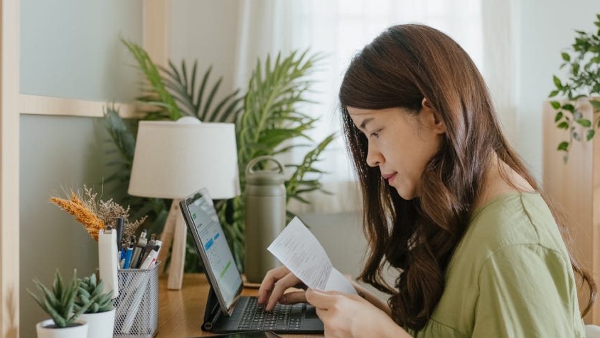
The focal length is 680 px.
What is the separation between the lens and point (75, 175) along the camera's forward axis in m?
1.90

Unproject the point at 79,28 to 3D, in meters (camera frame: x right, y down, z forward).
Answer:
(-0.62, -0.40, 1.98)

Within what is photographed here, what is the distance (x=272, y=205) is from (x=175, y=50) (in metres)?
0.91

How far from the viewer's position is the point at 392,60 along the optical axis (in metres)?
1.26

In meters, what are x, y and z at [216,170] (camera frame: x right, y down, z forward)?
(-0.23, 0.00, 1.89)

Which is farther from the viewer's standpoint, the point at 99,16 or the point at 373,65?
the point at 99,16

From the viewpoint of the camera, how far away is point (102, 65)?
216 centimetres

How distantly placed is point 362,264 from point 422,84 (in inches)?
51.4

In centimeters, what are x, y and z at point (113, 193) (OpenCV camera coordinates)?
(-59, 8, 219)

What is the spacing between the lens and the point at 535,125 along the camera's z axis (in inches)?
97.8

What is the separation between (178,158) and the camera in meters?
1.85

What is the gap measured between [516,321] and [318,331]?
0.50 metres

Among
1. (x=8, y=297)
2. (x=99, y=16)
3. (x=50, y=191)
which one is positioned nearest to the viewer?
(x=8, y=297)

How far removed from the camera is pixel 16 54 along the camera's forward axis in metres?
1.28

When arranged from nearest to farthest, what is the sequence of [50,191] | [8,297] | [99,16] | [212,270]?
[8,297] < [212,270] < [50,191] < [99,16]

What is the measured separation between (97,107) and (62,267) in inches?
19.9

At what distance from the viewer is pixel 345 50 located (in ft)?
8.23

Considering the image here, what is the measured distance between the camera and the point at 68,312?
1.19 meters

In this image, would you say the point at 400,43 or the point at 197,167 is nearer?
the point at 400,43

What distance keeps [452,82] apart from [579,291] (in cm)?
109

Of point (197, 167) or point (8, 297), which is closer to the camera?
point (8, 297)

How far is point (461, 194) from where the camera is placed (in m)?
1.26

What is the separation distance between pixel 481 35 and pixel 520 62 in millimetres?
183
